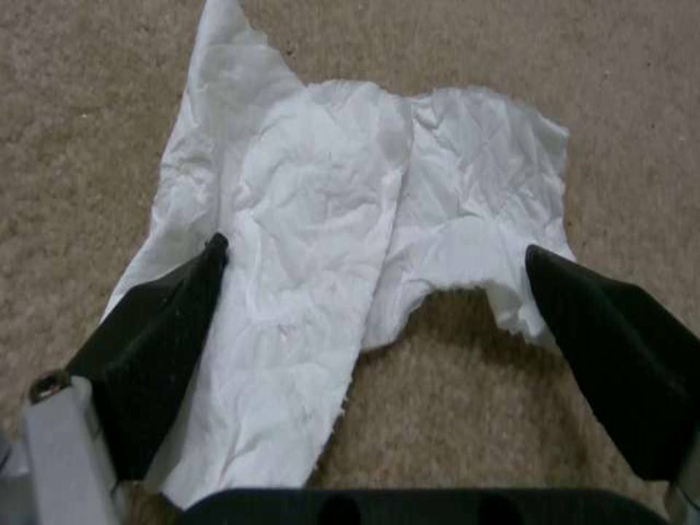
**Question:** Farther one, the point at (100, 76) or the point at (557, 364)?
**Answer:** Comparing how far the point at (100, 76) and the point at (557, 364) are from the camera, the farther is the point at (100, 76).

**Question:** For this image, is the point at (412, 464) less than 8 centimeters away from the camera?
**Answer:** No.

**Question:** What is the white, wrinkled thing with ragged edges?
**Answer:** A piece of tissue or paper towel

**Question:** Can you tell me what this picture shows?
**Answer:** A gripper with two black fingers is positioned over a crumpled white tissue or paper towel lying on a tan carpet.

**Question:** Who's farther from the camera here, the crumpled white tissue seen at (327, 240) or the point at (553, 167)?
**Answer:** Comparing the point at (553, 167) and the crumpled white tissue seen at (327, 240), the more distant object is the point at (553, 167).

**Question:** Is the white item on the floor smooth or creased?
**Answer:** It is creased and wrinkled all over.

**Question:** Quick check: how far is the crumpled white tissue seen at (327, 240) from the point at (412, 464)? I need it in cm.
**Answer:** Measured in 3D, the distance from the crumpled white tissue seen at (327, 240) to the point at (412, 464) is 5.8 centimeters.

